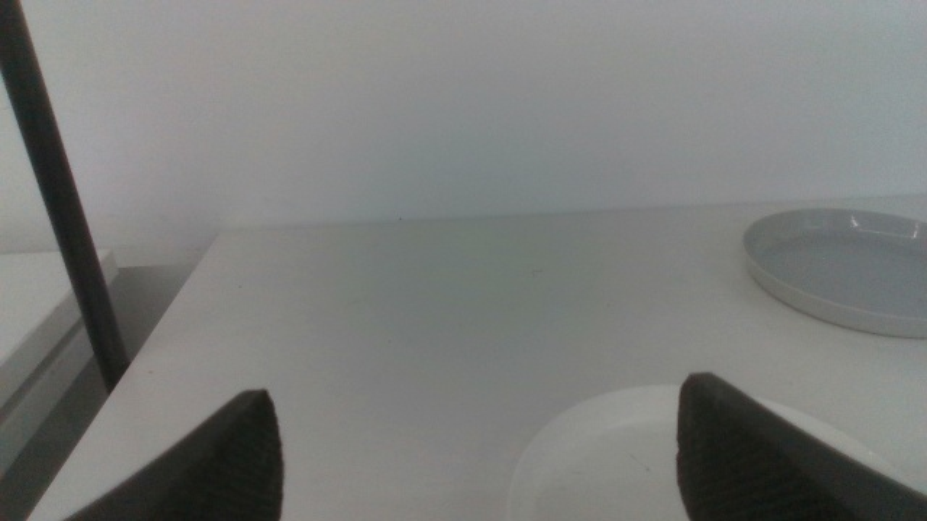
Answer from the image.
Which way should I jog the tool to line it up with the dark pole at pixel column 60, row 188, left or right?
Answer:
left
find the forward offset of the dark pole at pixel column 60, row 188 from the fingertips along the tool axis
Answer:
28.1 cm
